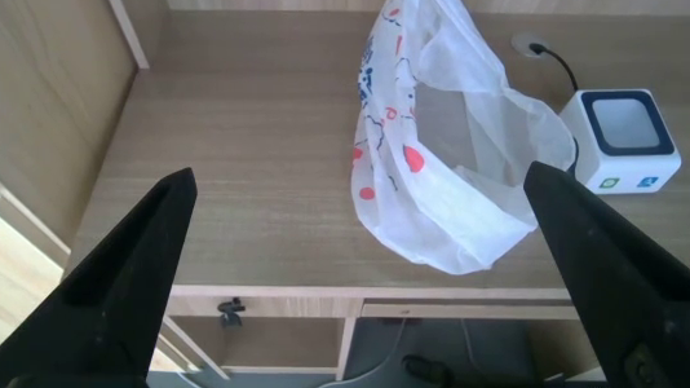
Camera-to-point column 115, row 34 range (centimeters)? Approximately 53.4 centimeters.
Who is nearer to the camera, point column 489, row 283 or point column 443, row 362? Point column 489, row 283.
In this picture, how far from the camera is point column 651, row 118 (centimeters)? Approximately 50.3 centimeters.
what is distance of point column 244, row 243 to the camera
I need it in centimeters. Approximately 44.7 centimeters.
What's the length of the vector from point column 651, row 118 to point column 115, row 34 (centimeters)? Approximately 64.1 centimeters.
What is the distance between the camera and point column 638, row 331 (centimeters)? Approximately 8.5 centimeters.
